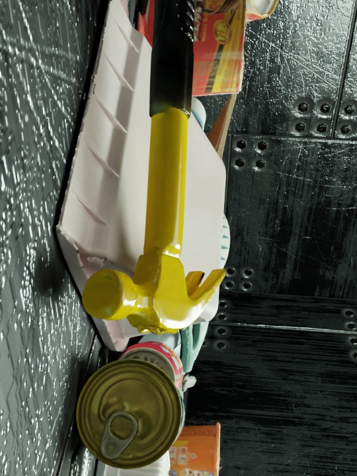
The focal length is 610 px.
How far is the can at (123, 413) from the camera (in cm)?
47.9
